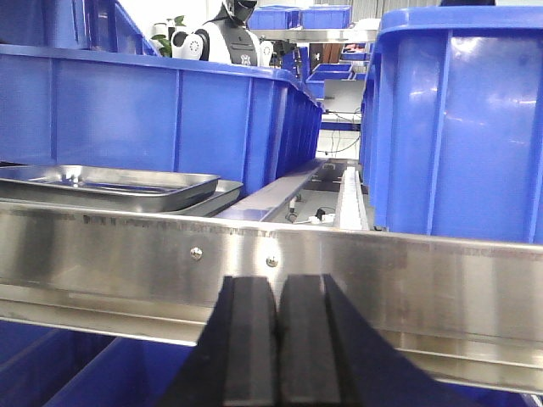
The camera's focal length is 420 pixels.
The spot at x=185, y=160 and the spot at x=207, y=235: which is further from the camera?
A. the spot at x=207, y=235 B. the spot at x=185, y=160

B. the spot at x=185, y=160

Which is the more distant of the bin wall located at x=153, y=119 and the spot at x=408, y=289?
A. the bin wall located at x=153, y=119 B. the spot at x=408, y=289

A. the bin wall located at x=153, y=119

Calculate the distance from the spot at x=464, y=50 to the bin wall located at x=153, y=119.
A. 16.4 inches B. 110.1 inches C. 58.4 inches D. 30.9 inches

A. 16.4 inches

Distance of the spot at x=409, y=368 from the lens?
A. 12.6 inches B. 1.4 inches C. 2.9 inches D. 6.0 inches

C. 2.9 inches

Along the viewing direction, how far away is the spot at x=464, y=50?
A. 6.4 inches B. 18.5 inches C. 10.9 inches D. 31.7 inches

C. 10.9 inches

depth of the spot at x=221, y=231
A. 11.7 inches B. 23.8 inches

A. 11.7 inches

